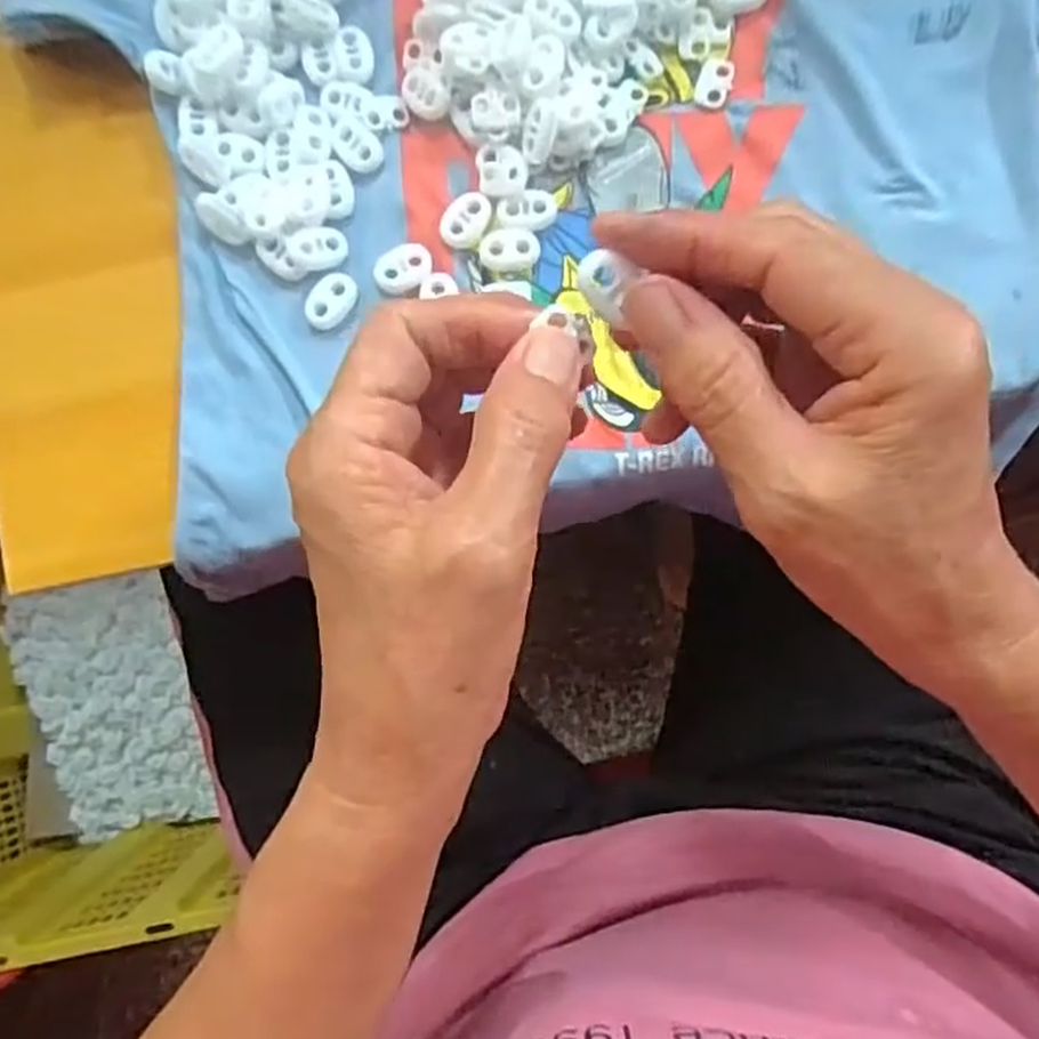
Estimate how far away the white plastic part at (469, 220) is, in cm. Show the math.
Edge pixels: (465, 192), (465, 250)
Real span ≈ 2.2 cm
Apparent span = 250 − 192 = 58 px
Focal length ≈ 870 px
Depth = focal length × real span ÷ apparent span = 870 × 2.2 ÷ 58 = 33.0 cm
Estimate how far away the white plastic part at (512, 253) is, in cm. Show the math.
Edge pixels: (477, 250), (540, 250)
Real span ≈ 2.4 cm
Apparent span = 540 − 477 = 63 px
Depth = focal length × real span ÷ apparent span = 870 × 2.4 ÷ 63 = 33.1 cm
